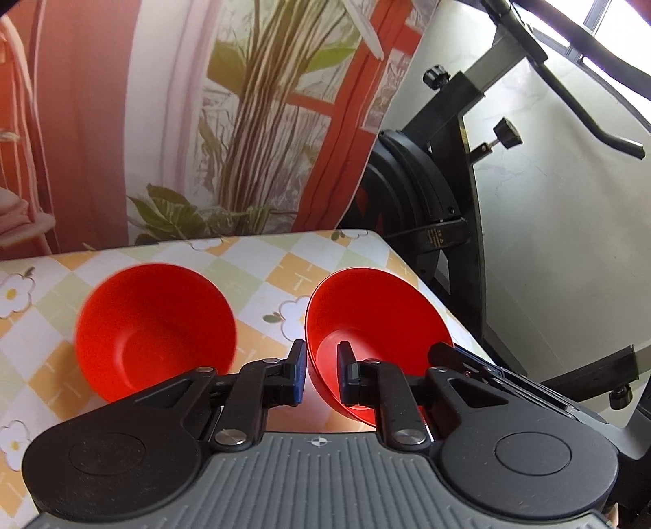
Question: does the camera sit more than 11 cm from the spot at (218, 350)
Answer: yes

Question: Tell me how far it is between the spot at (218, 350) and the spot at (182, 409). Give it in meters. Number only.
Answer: 0.142

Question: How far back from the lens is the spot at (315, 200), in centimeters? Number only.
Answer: 52.5

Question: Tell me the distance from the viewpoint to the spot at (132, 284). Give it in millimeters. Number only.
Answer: 197

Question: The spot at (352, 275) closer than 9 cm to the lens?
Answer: no

